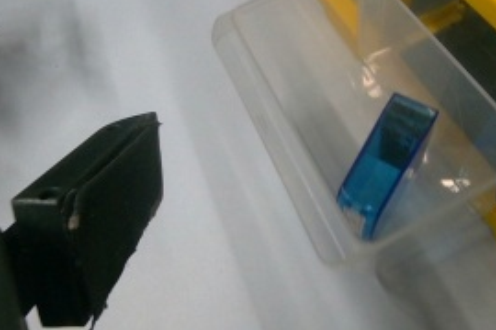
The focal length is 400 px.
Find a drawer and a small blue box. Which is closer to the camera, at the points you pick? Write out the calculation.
Drawer: pixel (287, 65), depth ≈ 28.7 cm
Small blue box: pixel (384, 164), depth ≈ 16.2 cm
Depths: 16.2 < 28.7
Closer: small blue box
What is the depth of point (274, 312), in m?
0.206
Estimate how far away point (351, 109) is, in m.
0.261
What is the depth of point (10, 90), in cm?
31.3
